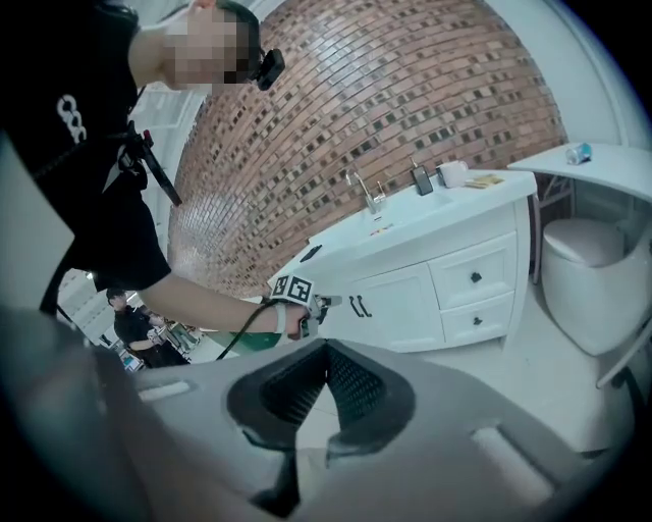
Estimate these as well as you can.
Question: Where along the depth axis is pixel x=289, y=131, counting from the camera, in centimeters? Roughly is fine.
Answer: Roughly 75 centimeters from the viewpoint.

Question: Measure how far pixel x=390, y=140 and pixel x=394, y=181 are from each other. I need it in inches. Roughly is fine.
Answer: About 9 inches apart.

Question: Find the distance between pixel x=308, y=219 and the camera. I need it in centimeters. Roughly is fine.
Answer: Approximately 104 centimeters.

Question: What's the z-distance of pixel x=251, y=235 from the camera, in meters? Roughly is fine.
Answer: 1.32 meters from the camera.

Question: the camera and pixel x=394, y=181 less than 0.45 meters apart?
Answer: nope

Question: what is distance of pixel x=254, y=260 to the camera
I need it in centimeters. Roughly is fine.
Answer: The camera is 149 centimeters from pixel x=254, y=260.

